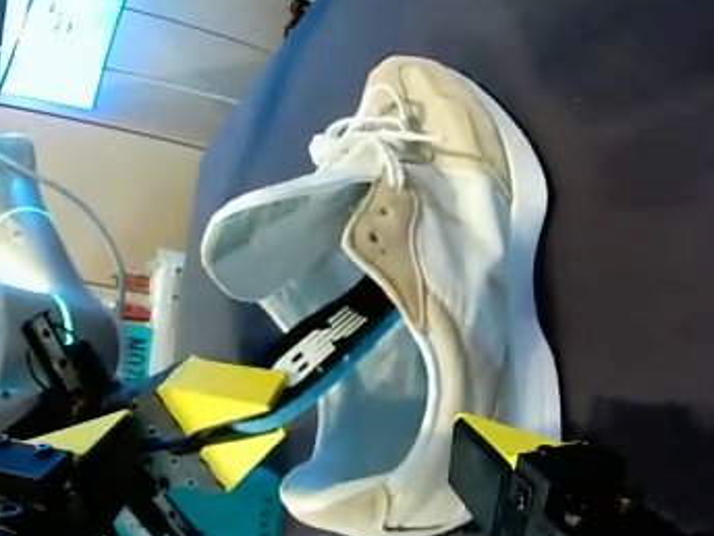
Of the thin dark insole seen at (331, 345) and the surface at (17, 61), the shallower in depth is the thin dark insole seen at (331, 345).
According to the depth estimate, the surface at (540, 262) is 22.0 centimetres from the camera.
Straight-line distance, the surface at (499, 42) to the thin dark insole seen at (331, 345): 23.6 centimetres.
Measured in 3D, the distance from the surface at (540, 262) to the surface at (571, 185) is 4.4 centimetres.
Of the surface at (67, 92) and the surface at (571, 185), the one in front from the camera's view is the surface at (571, 185).
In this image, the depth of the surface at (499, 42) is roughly 26.2 centimetres.
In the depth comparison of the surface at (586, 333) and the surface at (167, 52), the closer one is the surface at (586, 333).
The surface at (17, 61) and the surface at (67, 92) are 30.9 centimetres apart.
